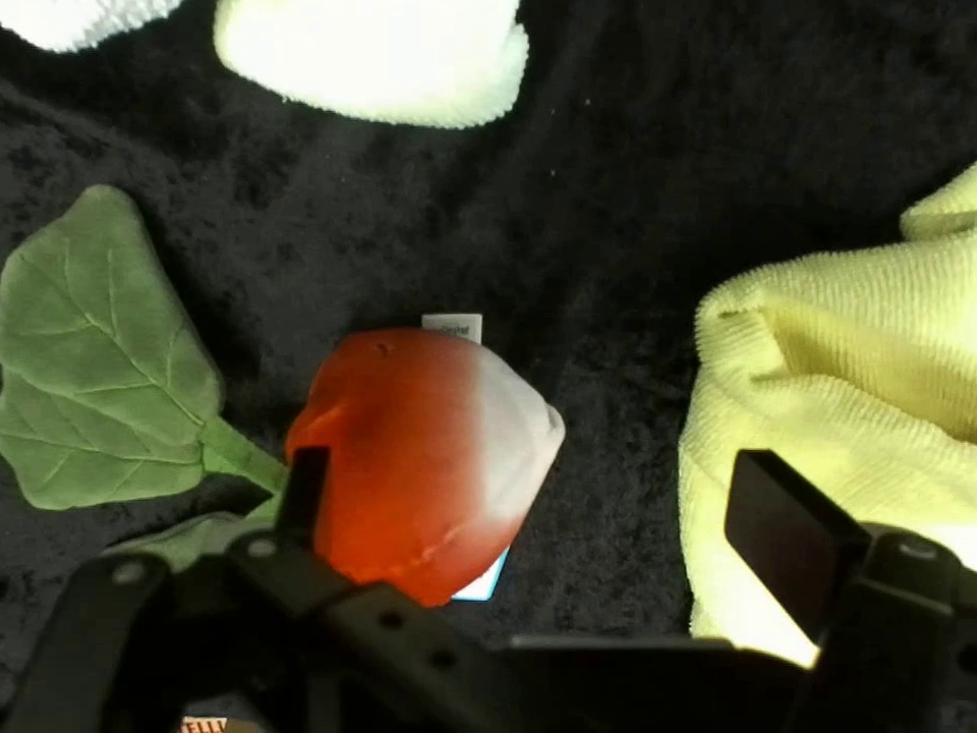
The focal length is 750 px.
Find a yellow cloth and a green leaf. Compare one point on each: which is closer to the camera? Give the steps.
Yellow cloth: at (870, 347), depth ≈ 19.7 cm
Green leaf: at (110, 429), depth ≈ 23.9 cm
Compare the depths: 19.7 < 23.9
Closer to the camera: yellow cloth
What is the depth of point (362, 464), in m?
0.18
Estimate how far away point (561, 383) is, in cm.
24.6
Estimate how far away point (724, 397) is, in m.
0.22
